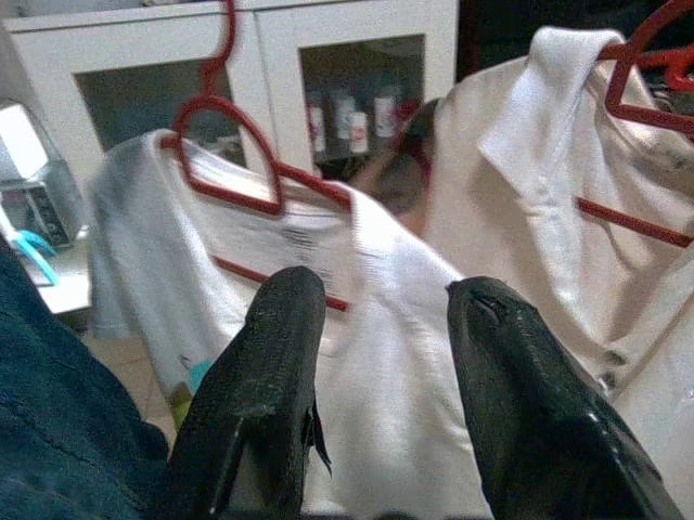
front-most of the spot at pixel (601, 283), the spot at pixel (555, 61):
spot at pixel (555, 61)
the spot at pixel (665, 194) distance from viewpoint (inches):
12
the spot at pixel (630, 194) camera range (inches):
12
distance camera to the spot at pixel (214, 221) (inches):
12
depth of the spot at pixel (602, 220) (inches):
13
